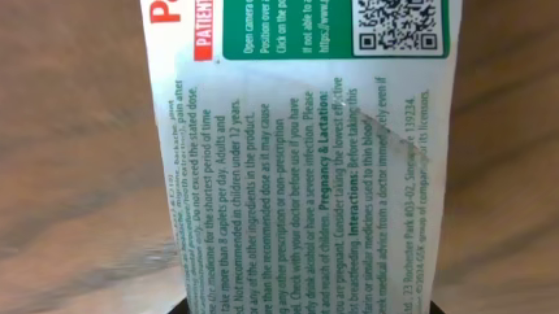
> Estimate depth: the surface at [471, 14]. Report lengths in cm.
Around 11.9 centimetres.
> Estimate depth: the surface at [506, 75]. Report lengths in cm.
Around 11.8 centimetres.
> Estimate depth: the surface at [42, 229]. Report lengths in cm.
Around 13.8 centimetres.
> Estimate depth: the surface at [237, 14]. Report lengths in cm.
Around 6.6 centimetres.
> Estimate depth: the surface at [11, 261]. Report lengths in cm.
Around 14.0 centimetres.
> Estimate depth: the surface at [181, 99]. Report lengths in cm.
Around 6.8 centimetres.
> Range to the surface at [135, 182], in cm?
Around 13.3 centimetres.
